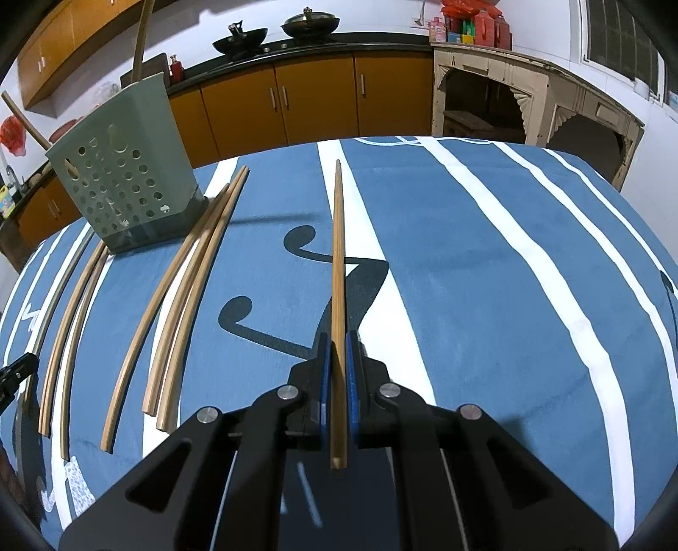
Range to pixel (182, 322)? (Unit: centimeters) 14.2 cm
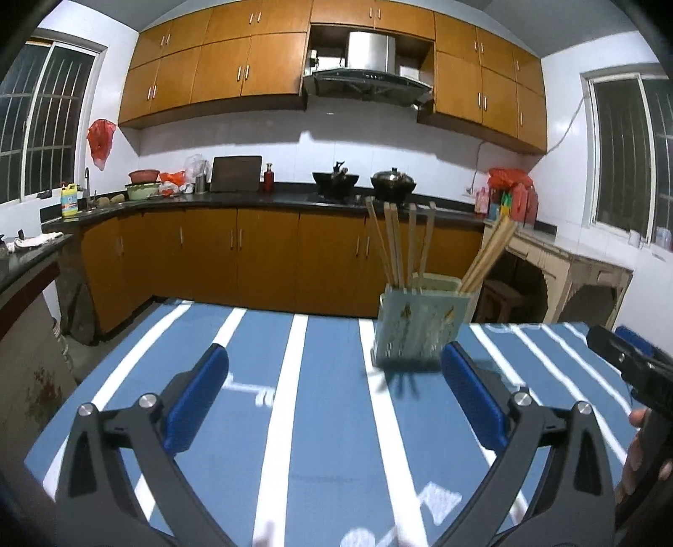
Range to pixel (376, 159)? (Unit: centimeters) 188.8 cm
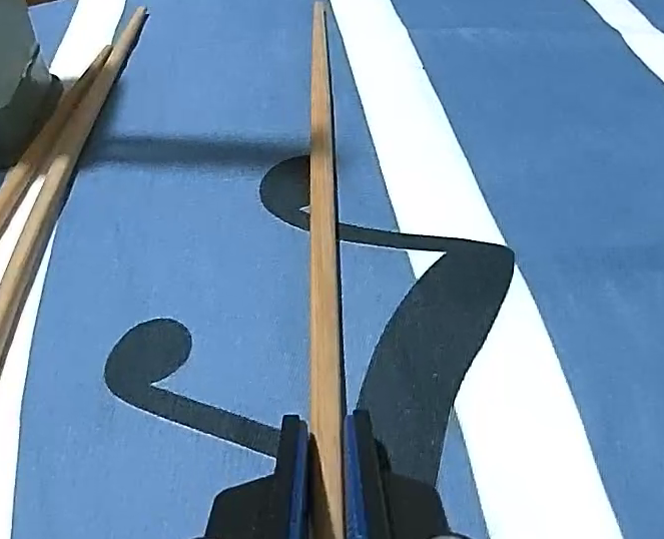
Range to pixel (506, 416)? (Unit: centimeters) 13.5 cm
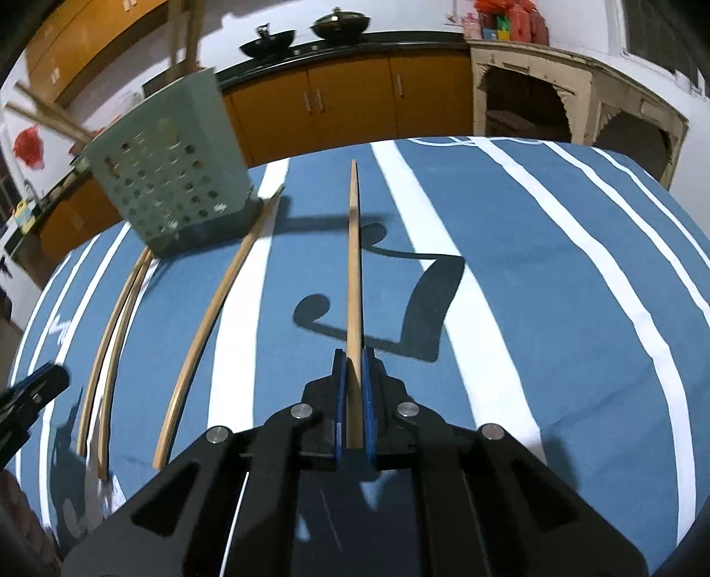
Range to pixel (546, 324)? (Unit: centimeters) 12.7 cm
